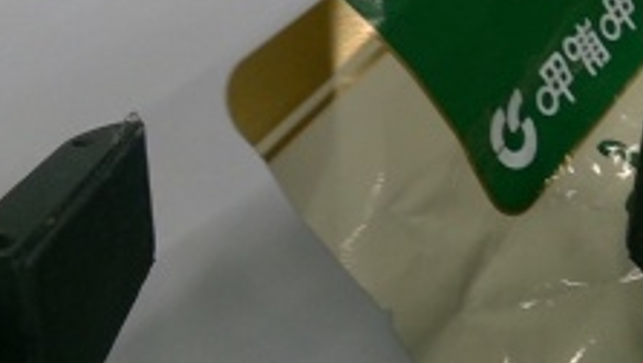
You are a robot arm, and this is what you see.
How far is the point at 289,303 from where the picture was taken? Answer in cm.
11.7 cm

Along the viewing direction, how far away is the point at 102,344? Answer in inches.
3.2 in

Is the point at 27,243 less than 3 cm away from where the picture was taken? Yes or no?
no

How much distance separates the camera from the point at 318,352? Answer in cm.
11.3 cm

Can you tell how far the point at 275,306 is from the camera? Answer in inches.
4.6 in

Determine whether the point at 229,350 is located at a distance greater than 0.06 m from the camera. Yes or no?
yes

